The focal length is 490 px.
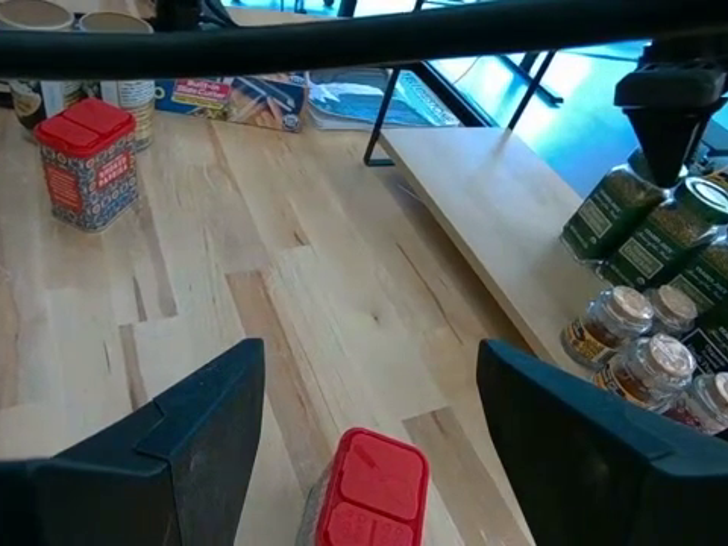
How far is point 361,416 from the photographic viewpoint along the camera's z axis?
35.0 cm

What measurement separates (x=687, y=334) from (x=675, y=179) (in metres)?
0.117

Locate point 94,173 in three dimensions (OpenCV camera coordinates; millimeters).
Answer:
(-202, -75, 353)

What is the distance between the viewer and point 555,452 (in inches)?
3.04

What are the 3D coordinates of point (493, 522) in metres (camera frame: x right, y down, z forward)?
(0.085, 0.164, 0.327)

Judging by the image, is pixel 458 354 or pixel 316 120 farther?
pixel 316 120

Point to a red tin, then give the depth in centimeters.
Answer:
[372, 486], 23.3 centimeters

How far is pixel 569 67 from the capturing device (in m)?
3.667

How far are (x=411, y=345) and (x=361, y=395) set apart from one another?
6.9cm

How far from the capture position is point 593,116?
319.2 cm

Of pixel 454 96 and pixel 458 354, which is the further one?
pixel 454 96

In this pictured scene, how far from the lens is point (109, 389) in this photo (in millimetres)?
306

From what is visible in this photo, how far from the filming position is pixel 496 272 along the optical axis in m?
0.434

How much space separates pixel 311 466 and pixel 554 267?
0.938 ft

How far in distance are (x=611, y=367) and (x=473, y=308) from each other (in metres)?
0.130

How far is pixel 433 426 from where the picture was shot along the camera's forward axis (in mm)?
362

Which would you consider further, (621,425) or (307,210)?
(307,210)

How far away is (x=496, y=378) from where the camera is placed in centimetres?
9.7
